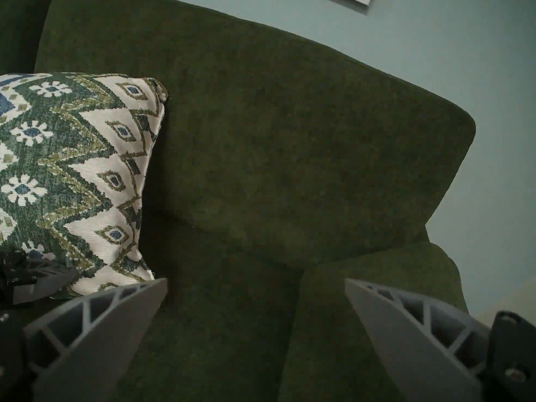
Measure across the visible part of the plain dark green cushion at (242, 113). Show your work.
True span: about 43.6 cm
Edge pixels: (194, 224), (279, 30)
Span in the image = sqrt((279 - 194)^2 + (224 - 30)^2) = 212 px
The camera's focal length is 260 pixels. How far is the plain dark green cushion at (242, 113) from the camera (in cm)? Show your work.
Distance from the camera = focal length * true span / span in the image = 260 * 43.6 / 212 = 53.5 cm
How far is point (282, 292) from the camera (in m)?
0.56
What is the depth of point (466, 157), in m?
0.77
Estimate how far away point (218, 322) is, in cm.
47.2
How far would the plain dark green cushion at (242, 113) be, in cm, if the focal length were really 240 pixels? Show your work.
Distance from the camera = focal length * true span / span in the image = 240 * 43.6 / 212 = 49.4 cm
